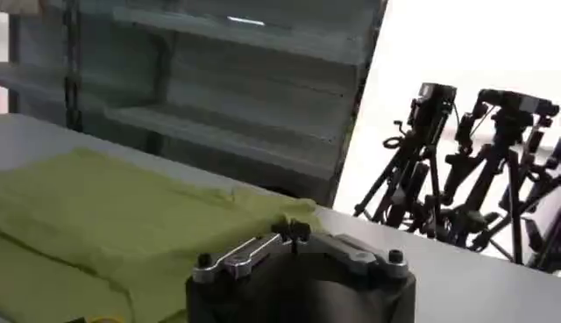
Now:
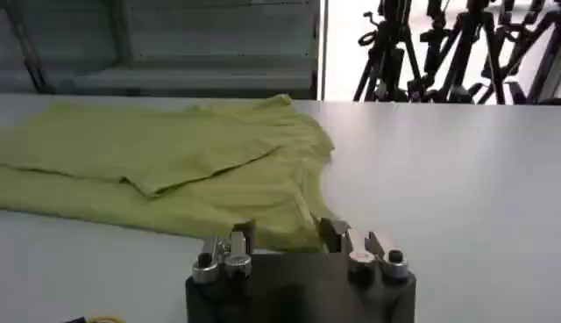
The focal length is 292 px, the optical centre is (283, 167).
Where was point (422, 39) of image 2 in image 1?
[446, 161]
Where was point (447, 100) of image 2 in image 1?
[461, 225]
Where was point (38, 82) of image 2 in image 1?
[70, 105]
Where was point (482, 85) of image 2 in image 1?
[499, 215]
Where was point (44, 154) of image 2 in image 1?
[46, 218]
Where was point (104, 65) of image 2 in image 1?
[138, 102]
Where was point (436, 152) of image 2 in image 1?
out of view
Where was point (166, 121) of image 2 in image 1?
[185, 203]
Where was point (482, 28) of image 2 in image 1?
[506, 164]
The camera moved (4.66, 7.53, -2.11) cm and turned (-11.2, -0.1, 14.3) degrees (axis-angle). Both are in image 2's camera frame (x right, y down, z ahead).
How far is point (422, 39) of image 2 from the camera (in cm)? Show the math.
Same point in image 1: (446, 161)
Lens distortion: small
Without the rotation = (446, 161) rotated by (11.2, 0.1, -14.3) degrees = (439, 61)
Parallax in y = 61 - 39 = 22 px
Pixels from centre = 61 - 167 = -106 px
Depth = (focal length × move down - pixels from centre × move ahead) / parallax = (292 × 7.53 - (-106) × (-2.11)) / 22 = (2198.76 - 223.66) / 22 = 1975.1 / 22 = 89.8 cm
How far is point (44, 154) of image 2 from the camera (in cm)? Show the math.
Same point in image 1: (46, 218)
Lens distortion: small
Without the rotation = (46, 218) rotated by (11.2, 0.1, -14.3) degrees = (67, 216)
Parallax in y = 216 - 154 = 62 px
Pixels from centre = 216 - 167 = 49 px
Depth = (focal length × move down - pixels from centre × move ahead) / parallax = (292 × 7.53 - 49 × (-2.11)) / 62 = (2198.76 - (-103.39)) / 62 = 2302.15 / 62 = 37.1 cm
